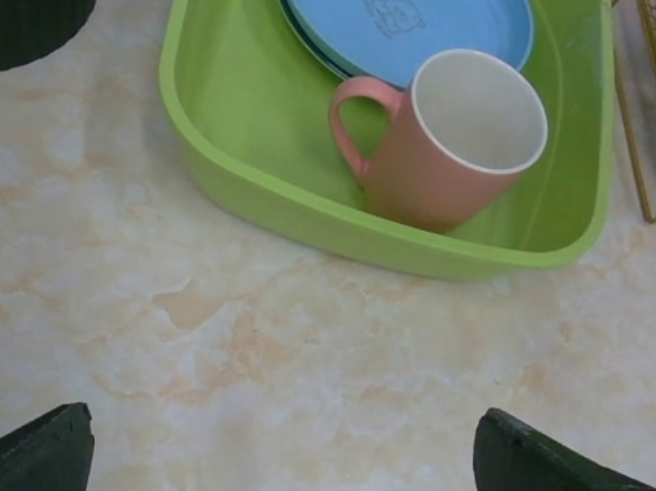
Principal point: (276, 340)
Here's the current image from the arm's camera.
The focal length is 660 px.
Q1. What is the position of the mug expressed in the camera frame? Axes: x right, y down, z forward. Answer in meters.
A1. (0.117, -0.125, 0.405)

